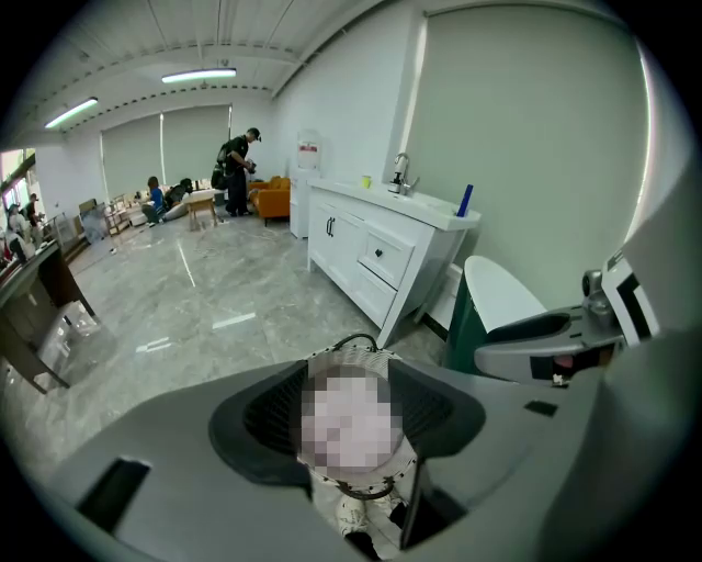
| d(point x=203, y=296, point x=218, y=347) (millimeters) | 550 |
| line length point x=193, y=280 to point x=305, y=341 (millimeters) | 1252 |
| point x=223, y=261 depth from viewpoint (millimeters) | 1496 |
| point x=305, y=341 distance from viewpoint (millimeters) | 931 |
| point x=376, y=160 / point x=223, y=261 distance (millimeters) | 1754 |
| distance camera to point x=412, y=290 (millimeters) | 710 |
